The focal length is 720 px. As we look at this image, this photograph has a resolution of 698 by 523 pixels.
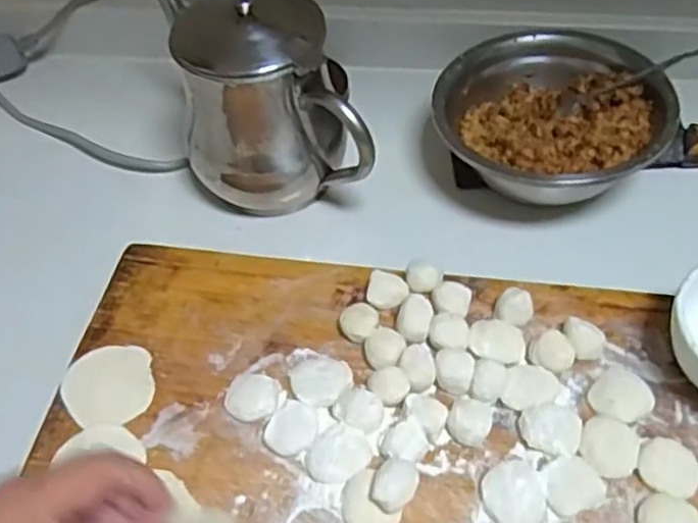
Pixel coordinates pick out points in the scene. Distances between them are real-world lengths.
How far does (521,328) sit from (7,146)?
0.475 meters

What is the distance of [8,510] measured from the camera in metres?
0.281

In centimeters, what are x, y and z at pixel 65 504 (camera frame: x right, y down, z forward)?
(-11.5, 9.9, 29.6)

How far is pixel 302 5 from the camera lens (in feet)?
1.615

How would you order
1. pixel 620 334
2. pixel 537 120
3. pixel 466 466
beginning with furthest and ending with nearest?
1. pixel 537 120
2. pixel 620 334
3. pixel 466 466

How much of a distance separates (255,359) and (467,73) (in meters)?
0.285

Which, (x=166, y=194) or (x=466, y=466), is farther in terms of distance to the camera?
(x=166, y=194)

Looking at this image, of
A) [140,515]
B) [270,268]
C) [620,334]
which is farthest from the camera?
[270,268]

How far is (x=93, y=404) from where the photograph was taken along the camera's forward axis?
442mm

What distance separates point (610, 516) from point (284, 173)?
320mm

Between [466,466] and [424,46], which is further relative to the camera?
[424,46]

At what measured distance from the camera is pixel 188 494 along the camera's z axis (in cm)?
40.1

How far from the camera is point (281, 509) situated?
0.399 m

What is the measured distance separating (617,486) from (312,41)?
334 millimetres

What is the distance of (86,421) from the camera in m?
0.435

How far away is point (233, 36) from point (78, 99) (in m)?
0.273

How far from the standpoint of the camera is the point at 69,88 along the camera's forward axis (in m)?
0.694

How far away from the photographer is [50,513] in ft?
0.955

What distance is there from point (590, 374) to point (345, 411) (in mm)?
154

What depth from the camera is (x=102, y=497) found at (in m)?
0.309

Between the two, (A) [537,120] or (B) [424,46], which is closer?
(A) [537,120]

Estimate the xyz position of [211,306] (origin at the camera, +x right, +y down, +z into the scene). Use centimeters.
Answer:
(-9.2, 3.0, 48.7)

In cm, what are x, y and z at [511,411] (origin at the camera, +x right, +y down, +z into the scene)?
(9.8, 9.0, 42.6)
